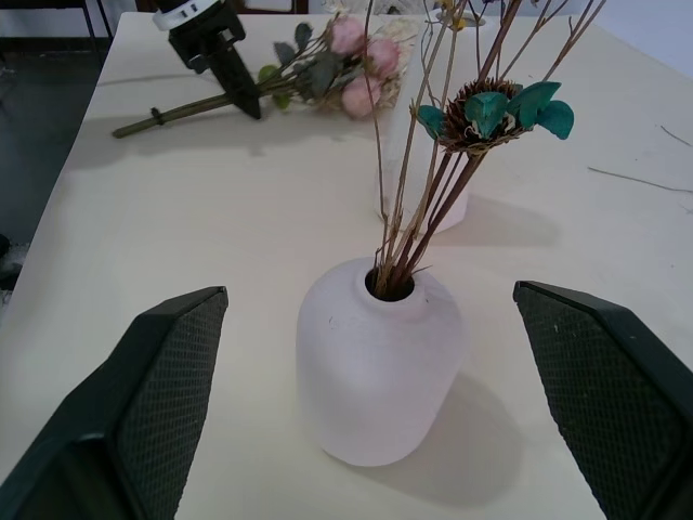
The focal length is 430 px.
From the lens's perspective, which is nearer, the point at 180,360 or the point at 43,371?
the point at 180,360

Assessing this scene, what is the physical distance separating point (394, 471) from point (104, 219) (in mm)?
273

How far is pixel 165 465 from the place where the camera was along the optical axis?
0.066 metres

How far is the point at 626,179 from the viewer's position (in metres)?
0.404

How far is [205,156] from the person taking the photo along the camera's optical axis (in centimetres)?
38.8

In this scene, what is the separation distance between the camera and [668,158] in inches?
17.22

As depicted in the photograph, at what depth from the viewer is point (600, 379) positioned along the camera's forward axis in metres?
0.071

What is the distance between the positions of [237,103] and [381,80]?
0.143 m

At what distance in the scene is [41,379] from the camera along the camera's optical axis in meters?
0.230

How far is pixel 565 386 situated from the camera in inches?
3.19

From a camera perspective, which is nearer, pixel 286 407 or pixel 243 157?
pixel 286 407

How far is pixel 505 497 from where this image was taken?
0.661ft

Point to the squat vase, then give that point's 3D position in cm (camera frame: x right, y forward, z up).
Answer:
(380, 374), at (1.5, 15.6, -4.2)

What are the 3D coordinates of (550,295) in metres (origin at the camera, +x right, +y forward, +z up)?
(0.043, 0.087, -0.007)

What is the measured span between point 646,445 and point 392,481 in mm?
165

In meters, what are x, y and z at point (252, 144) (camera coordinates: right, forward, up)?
(-0.083, 0.406, 0.109)

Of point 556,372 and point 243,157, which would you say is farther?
point 243,157
